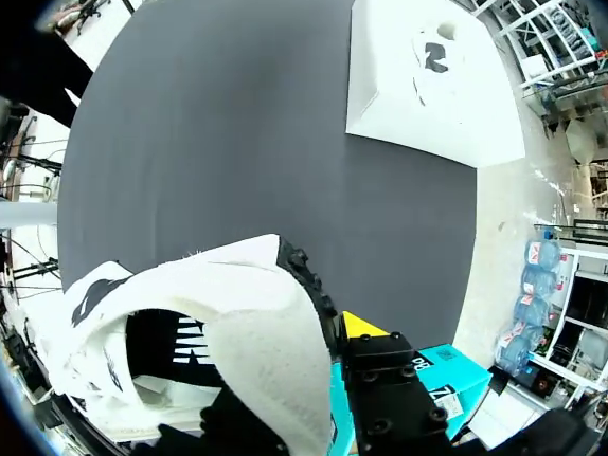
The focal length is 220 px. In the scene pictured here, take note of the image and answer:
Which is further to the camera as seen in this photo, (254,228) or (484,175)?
(484,175)

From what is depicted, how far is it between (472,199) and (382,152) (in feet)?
0.769

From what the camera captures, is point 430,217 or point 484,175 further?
point 484,175

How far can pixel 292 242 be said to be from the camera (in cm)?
33.8

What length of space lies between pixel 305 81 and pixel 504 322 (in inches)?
98.39

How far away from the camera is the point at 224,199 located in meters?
0.324

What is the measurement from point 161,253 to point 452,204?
1.770 ft

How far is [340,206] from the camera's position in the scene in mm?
343

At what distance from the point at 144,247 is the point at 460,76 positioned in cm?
65.6

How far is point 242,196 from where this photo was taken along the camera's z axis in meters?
0.327

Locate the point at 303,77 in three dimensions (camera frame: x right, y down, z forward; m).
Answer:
(-0.007, -0.262, 0.325)

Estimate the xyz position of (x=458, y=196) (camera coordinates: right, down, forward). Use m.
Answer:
(0.306, -0.066, 0.366)

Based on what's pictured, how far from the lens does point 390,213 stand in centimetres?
35.2

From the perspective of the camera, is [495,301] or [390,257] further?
[495,301]

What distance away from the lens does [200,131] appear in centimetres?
31.4

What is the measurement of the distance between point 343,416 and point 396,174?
41.5 centimetres

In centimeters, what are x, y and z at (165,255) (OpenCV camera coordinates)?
(-23.1, 4.4, 31.8)

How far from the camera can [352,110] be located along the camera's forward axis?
1.010 ft

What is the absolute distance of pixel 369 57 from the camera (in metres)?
0.223

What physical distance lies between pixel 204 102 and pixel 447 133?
389mm

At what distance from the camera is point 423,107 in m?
0.202
